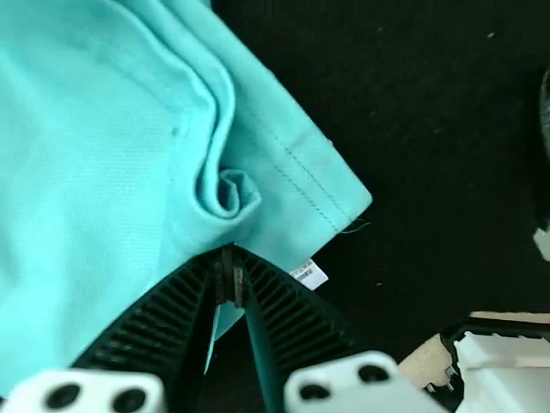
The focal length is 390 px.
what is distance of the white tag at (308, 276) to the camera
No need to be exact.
167 millimeters

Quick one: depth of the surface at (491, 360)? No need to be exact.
171 millimeters

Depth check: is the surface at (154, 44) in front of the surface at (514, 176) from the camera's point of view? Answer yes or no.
yes

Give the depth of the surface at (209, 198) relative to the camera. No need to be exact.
126 millimeters

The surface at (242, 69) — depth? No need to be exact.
126 millimeters

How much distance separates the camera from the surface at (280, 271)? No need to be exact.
115 millimeters

